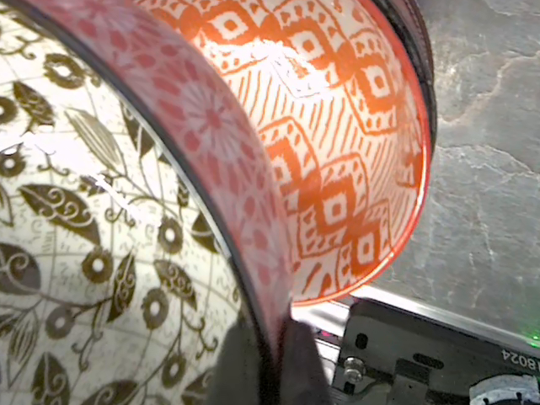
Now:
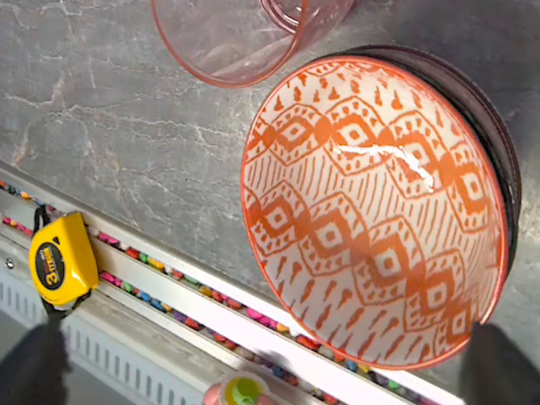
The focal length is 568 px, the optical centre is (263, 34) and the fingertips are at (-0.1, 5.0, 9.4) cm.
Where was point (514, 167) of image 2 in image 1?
[429, 55]
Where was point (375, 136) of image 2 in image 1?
[256, 26]
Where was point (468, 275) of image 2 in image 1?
[372, 185]
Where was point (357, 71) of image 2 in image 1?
out of view
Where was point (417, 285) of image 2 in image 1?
[311, 196]
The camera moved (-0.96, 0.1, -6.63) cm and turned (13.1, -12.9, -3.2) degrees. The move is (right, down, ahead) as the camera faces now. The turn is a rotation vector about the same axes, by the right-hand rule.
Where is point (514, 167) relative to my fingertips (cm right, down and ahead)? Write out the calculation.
Same point in image 1: (429, 55)
Lens distortion: small
Corrected for the turn = (429, 55) rotated by (-13.1, 12.9, 3.2) degrees = (585, 213)
Parallax in x = 585 - 514 = 71 px
Pixels from centre = 585 - 263 = 322 px
Depth = (focal length * move right - pixels from centre * move ahead) / parallax = (568 * (-0.96) - 322 * (-6.63)) / 71 = (-545.28 - (-2134.86)) / 71 = 1589.58 / 71 = 22.4 cm
Right of the camera ≈ 9.9 cm
Down from the camera ≈ 4.9 cm
Offset = (right, down, depth) - fingertips = (9.9, 4.9, 22.4) - (-0.1, 5.0, 9.4) = (10.0, -0.1, 13.0) cm
Would the fingertips close on that exact spot? no
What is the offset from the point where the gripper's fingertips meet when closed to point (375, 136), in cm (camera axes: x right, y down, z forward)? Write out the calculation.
Same point in image 1: (256, 26)
Lens distortion: small, but non-square pixels can throw off triangulation
Depth ≈ 27.5 cm
Right of the camera ≈ 5.4 cm
Down from the camera ≈ 4.6 cm
Offset = (right, down, depth) - fingertips = (5.4, 4.6, 27.5) - (-0.1, 5.0, 9.4) = (5.5, -0.4, 18.1) cm
Would the fingertips close on that exact spot? no
